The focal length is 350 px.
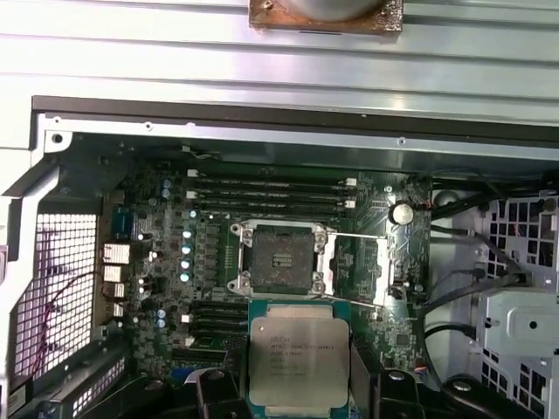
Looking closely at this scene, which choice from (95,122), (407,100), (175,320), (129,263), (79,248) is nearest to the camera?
(95,122)

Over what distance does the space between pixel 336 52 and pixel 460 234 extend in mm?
228

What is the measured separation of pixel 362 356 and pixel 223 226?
225 mm

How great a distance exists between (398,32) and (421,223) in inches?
7.91

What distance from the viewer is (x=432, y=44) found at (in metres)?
0.361

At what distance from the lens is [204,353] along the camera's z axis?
0.333 meters

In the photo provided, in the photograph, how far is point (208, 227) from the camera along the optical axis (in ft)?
1.095

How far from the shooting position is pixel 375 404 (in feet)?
0.354

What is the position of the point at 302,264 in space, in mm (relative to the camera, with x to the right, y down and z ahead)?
(24, 49, 334)

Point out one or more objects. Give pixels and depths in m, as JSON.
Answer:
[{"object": "green board", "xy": [174, 263], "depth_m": 0.335}]

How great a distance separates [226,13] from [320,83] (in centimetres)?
12.1

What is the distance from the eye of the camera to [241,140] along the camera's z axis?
0.188 m

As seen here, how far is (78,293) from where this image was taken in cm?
27.4

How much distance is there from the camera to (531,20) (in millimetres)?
359

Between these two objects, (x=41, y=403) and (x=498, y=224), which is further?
(x=498, y=224)

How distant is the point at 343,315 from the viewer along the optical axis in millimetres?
160

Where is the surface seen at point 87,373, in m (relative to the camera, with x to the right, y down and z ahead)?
(-0.148, 0.124, 0.267)

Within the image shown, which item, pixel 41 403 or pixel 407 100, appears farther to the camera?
pixel 407 100
